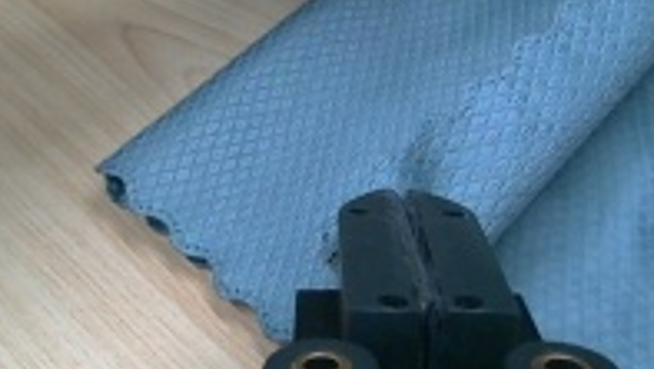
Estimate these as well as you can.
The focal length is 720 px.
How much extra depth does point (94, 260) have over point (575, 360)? 3.2 inches
